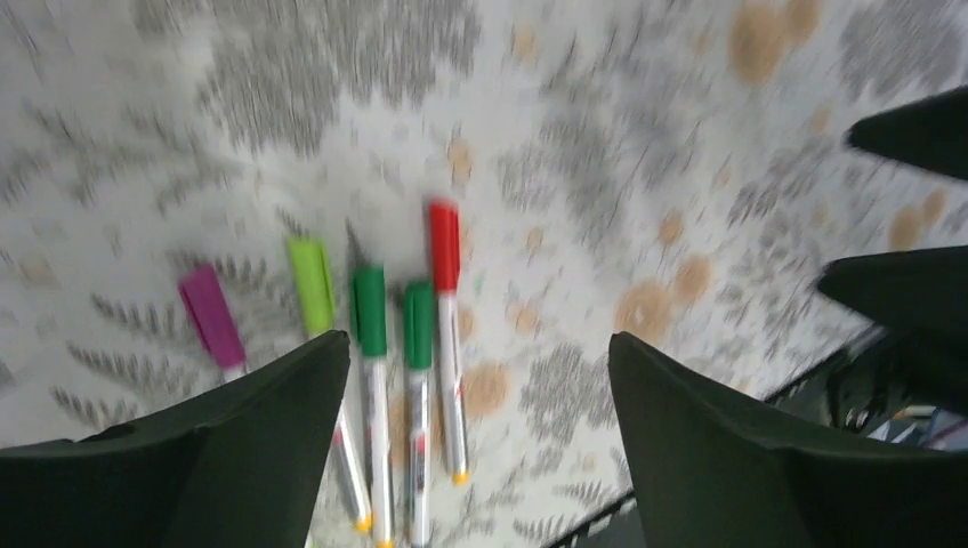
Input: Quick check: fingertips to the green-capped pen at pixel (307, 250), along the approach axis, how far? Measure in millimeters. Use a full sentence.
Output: In the gripper's forward direction, the gap from the tips to the green-capped pen at pixel (307, 250) measures 54 millimeters.
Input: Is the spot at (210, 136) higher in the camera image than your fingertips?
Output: Yes.
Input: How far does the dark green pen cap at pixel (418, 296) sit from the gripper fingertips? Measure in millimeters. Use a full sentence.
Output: The distance separating the dark green pen cap at pixel (418, 296) from the fingertips is 77 millimeters.
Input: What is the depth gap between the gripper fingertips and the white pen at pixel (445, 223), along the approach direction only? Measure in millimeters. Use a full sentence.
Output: The gripper's remaining advance to be level with the white pen at pixel (445, 223) is 77 millimeters.
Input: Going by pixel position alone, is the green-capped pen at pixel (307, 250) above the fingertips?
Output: Yes.
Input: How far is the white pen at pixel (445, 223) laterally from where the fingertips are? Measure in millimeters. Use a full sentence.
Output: The left/right displacement of the white pen at pixel (445, 223) relative to the tool tip is 15 millimeters to the left.
